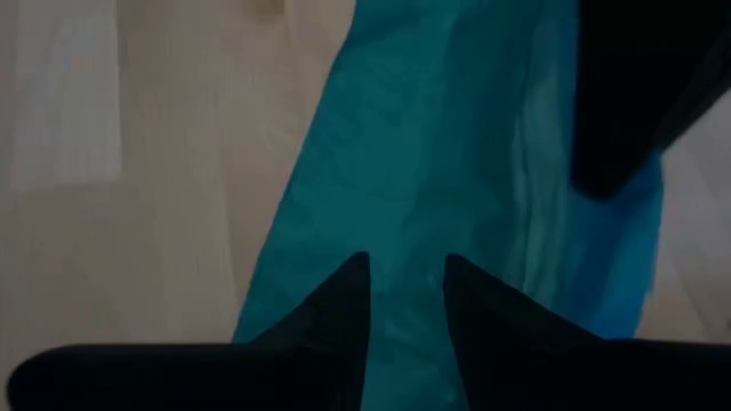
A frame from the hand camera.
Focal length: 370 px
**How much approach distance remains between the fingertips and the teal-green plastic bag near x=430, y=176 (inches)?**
About 4.0 in along the axis.

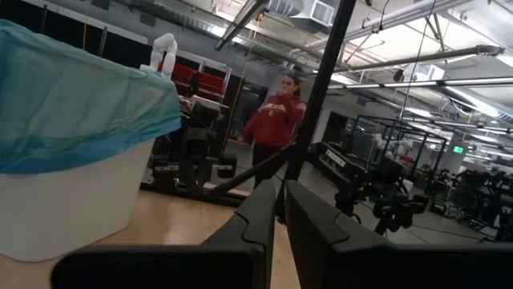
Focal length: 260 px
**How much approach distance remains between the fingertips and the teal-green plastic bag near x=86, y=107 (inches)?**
About 9.5 in along the axis.

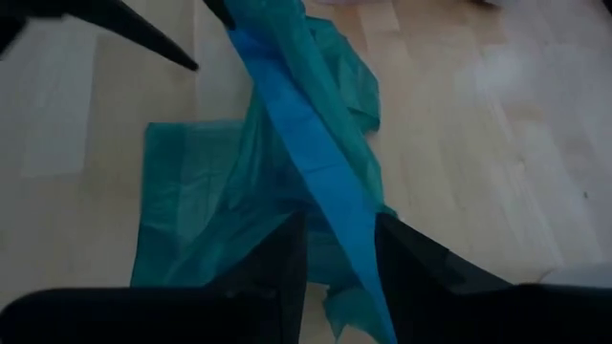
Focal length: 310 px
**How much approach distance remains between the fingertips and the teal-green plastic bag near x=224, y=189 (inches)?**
About 5.6 in along the axis.

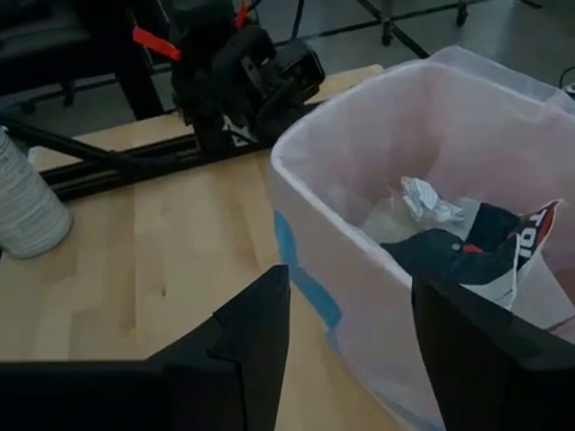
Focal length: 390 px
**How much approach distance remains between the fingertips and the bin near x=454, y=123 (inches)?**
About 8.2 in along the axis.

